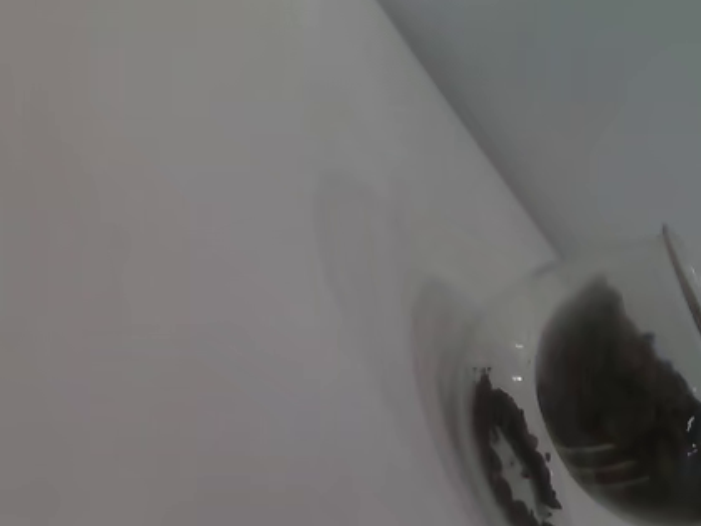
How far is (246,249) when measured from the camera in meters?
0.259

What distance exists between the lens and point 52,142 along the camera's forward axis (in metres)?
0.210

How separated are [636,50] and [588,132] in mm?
48

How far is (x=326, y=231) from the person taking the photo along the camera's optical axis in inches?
12.11

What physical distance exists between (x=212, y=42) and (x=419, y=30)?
0.188 meters

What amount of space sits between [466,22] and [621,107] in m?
0.089

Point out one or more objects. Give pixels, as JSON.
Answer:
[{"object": "beans", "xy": [611, 424]}]

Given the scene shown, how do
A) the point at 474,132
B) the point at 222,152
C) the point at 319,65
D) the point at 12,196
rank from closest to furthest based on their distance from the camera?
the point at 12,196 < the point at 222,152 < the point at 319,65 < the point at 474,132

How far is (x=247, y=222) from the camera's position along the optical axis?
0.875ft

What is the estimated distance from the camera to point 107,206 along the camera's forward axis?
0.709 ft

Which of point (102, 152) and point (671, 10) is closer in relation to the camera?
point (102, 152)

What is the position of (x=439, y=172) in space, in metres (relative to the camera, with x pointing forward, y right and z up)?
(0.440, 0.039, 0.039)

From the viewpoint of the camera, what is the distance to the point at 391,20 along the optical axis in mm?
472

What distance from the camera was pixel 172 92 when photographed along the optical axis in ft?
0.873

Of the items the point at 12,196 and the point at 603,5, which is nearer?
the point at 12,196

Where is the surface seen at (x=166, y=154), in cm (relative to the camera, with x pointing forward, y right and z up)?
(24.8, -4.4, 2.6)

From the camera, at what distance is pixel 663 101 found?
48.9 centimetres

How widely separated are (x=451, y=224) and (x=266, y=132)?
0.137 meters
